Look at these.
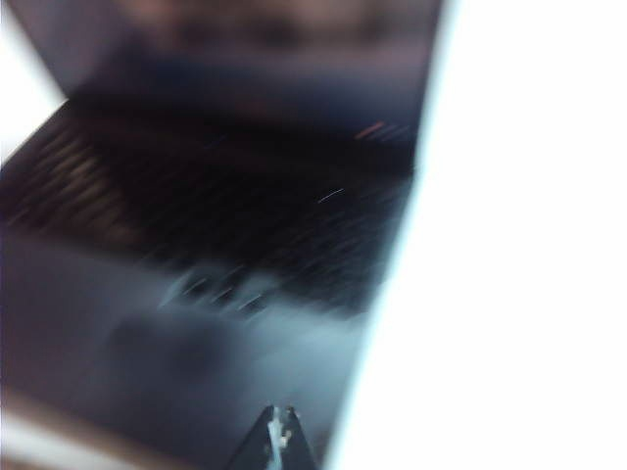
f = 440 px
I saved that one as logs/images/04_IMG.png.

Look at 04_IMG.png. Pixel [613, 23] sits 459 mm from the camera.
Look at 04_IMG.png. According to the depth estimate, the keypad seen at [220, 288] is 304 mm from the camera.
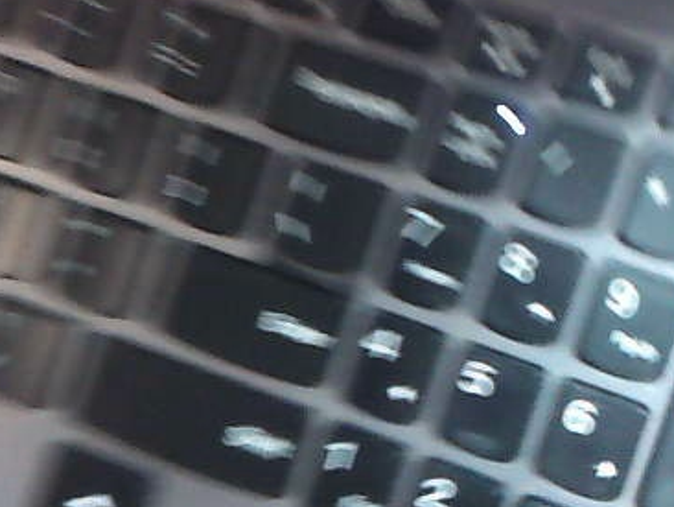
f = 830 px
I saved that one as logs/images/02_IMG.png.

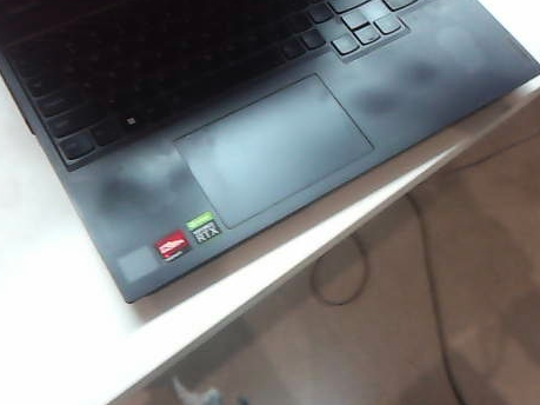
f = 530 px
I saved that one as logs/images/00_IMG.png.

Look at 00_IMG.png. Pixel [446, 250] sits 1198 mm from the camera.
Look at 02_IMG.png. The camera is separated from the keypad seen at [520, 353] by 126 mm.
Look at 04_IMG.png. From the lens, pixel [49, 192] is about 373 mm away.
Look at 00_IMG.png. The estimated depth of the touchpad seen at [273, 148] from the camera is 371 mm.
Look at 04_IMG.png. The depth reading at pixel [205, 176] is 365 mm.
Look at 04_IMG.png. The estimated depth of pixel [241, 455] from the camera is 79 mm.
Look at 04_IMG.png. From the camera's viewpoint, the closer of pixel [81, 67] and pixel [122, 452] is pixel [122, 452].
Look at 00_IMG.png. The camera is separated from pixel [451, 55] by 418 mm.
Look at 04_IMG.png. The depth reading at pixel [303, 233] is 323 mm.
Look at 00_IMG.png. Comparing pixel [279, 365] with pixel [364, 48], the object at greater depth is pixel [279, 365].
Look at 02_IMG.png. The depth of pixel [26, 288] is 142 mm.
